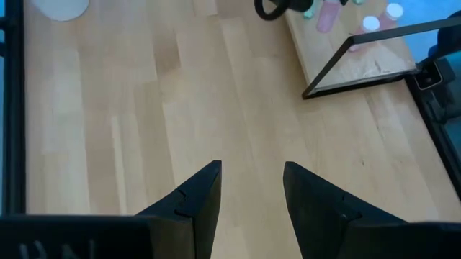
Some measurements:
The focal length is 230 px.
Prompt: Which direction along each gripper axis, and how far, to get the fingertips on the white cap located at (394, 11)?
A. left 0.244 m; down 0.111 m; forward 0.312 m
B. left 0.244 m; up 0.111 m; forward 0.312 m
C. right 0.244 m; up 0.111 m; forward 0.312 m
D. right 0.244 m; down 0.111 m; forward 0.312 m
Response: C.

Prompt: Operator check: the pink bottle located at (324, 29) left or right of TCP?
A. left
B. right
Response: B.

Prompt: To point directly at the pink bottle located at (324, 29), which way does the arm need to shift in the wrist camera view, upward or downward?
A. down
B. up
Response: B.

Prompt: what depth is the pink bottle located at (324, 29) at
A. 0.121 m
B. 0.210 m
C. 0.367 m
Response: C.

